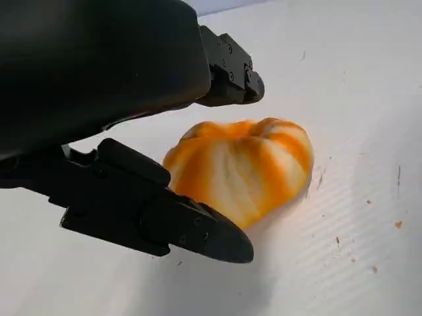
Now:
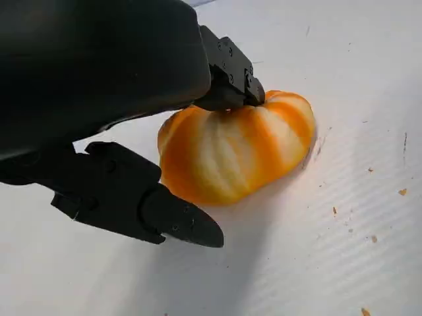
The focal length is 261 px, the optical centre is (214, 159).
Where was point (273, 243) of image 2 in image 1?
[281, 271]
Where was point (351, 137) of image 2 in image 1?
[350, 168]
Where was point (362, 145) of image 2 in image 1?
[361, 176]
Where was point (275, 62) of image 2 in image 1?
[274, 86]
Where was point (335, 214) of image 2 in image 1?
[338, 243]
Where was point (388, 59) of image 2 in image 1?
[381, 93]
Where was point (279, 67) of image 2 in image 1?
[279, 92]
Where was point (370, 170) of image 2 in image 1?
[368, 202]
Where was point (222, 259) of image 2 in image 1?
[232, 285]
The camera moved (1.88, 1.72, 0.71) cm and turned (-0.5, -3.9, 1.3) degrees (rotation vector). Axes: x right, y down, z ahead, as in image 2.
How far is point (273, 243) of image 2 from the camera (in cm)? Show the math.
In image 1: (281, 271)
Lens distortion: small
With the camera's turn undone = (281, 271) rotated by (0.5, 3.9, -1.3) degrees = (303, 269)
Shift in x = 303 − 273 = 30 px
Pixels from centre = 303 − 214 = 89 px
Depth = (focal length × move right − pixels from centre × move ahead) / shift = (261 × 1.88 − 89 × 0.71) / 30 = (490.68 − 63.19) / 30 = 427.49 / 30 = 14.2 cm
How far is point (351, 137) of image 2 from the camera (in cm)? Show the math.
In image 1: (350, 168)
Lens distortion: small
With the camera's turn undone = (350, 168) rotated by (0.5, 3.9, -1.3) degrees = (374, 163)
Shift in y = 163 − 137 = 26 px
Pixels from centre = 163 − 159 = 4 px
Depth = (focal length × move down − pixels from centre × move ahead) / shift = (261 × 1.72 − 4 × 0.71) / 26 = (448.92 − 2.84) / 26 = 446.08 / 26 = 17.2 cm
